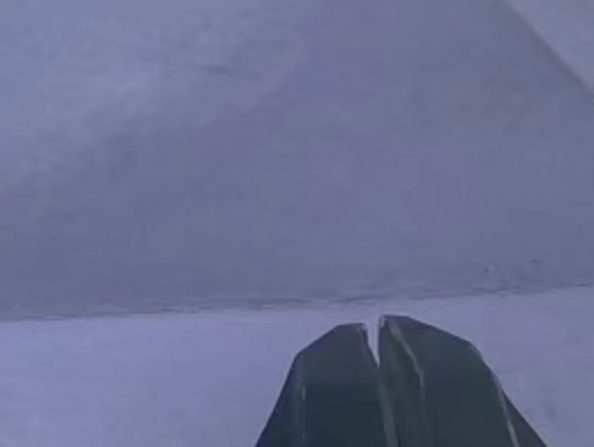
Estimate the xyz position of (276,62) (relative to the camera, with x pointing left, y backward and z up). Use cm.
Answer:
(0.3, -11.0, 2.0)

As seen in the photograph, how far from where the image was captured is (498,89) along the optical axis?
111 millimetres

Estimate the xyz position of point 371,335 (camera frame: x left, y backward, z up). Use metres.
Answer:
(-0.009, -0.105, -0.013)

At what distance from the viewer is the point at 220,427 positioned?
0.317 ft

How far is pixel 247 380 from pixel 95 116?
0.037 m

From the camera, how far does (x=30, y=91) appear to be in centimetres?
10.7

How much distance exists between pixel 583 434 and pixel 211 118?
0.185ft

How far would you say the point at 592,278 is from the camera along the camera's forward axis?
4.27 inches

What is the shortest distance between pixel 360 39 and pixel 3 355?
0.187 feet

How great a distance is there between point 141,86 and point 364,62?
0.028 meters

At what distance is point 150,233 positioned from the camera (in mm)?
107

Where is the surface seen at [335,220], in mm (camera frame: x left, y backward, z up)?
(-5, -108, 0)

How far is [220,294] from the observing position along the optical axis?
0.107 m

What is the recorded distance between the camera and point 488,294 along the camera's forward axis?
10.8 cm

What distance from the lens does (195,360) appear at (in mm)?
102

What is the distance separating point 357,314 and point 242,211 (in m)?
0.019

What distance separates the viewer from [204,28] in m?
0.110

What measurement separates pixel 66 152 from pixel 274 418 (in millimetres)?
46
